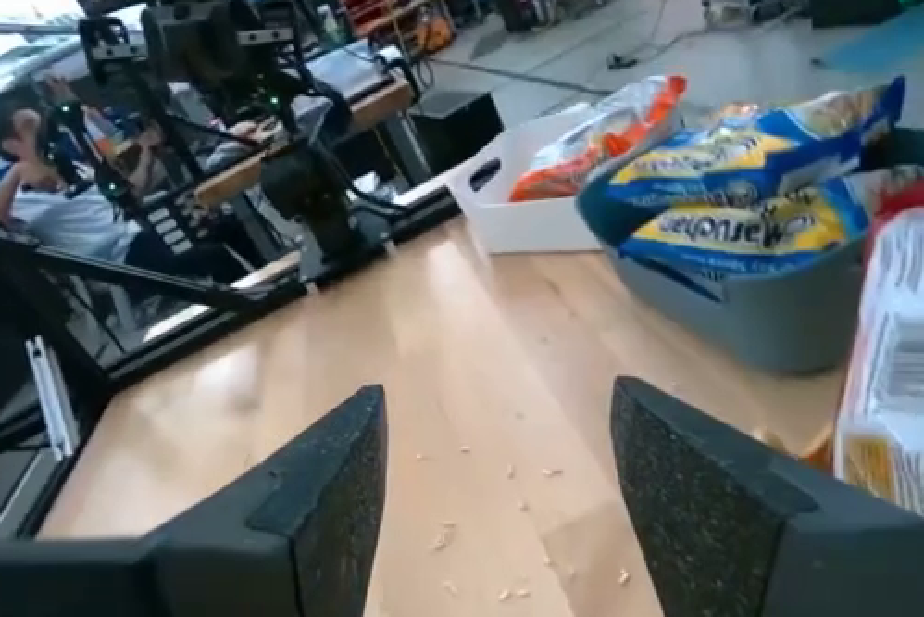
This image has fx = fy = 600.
| fingertips to the blue-and-yellow noodle packet seen at x=778, y=149 along approach axis | 22.7 cm. |
| the blue-and-yellow noodle packet seen at x=778, y=149 horizontal side vs hand | Right. |
| Up or down in image to aim the fingers at the blue-and-yellow noodle packet seen at x=778, y=149 | Up. |
